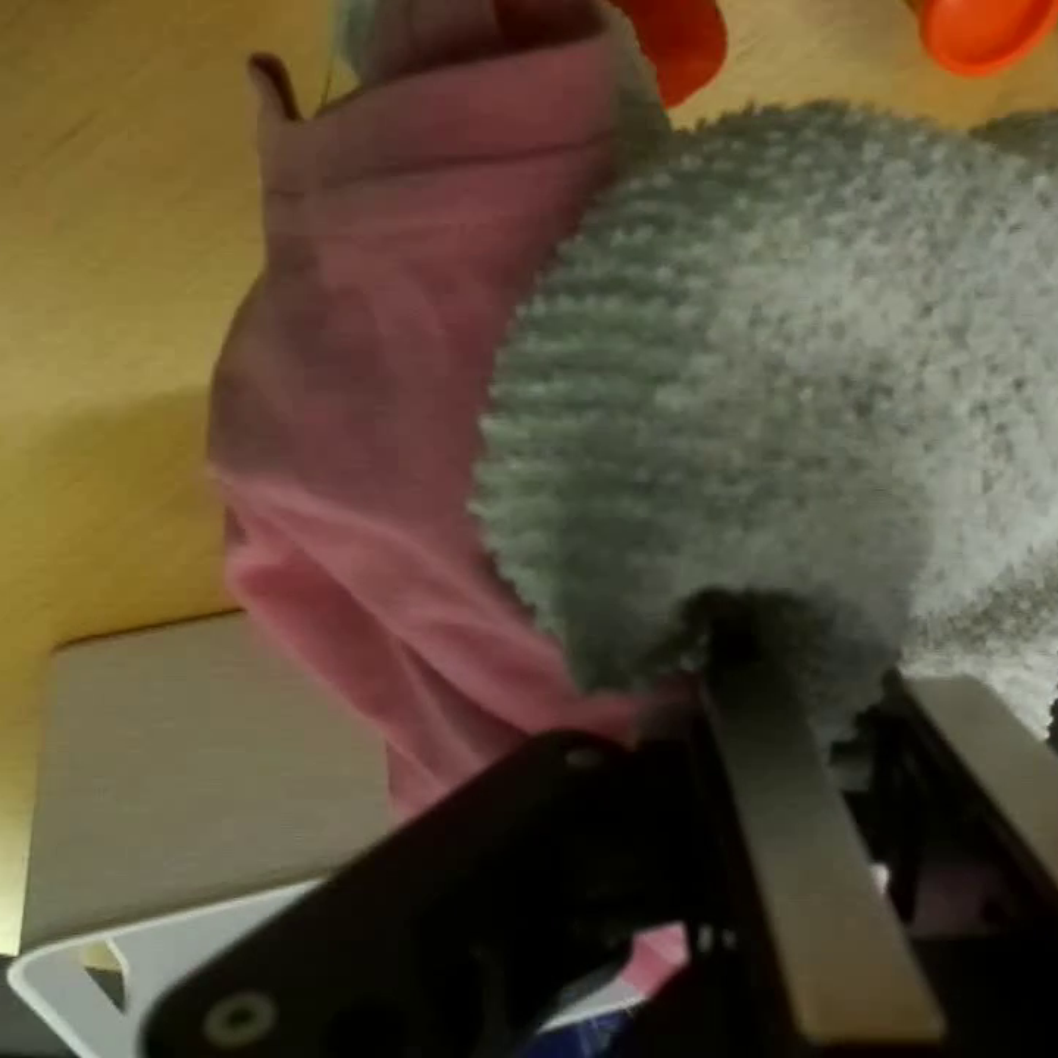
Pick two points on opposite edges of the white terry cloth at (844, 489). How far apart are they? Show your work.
Actual size ≈ 7.7 cm
Endpoints: (844, 105), (844, 720)
Size in the image = 720 − 105 = 615 px
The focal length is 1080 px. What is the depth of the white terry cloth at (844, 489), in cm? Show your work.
Depth = focal length × actual size ÷ size in the image = 1080 × 7.7 ÷ 615 = 13.5 cm
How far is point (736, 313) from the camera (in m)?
0.12
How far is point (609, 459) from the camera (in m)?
0.13
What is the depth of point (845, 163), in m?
0.12
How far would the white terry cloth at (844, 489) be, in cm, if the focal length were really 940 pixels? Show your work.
Depth = focal length × actual size ÷ size in the image = 940 × 7.7 ÷ 615 = 11.8 cm
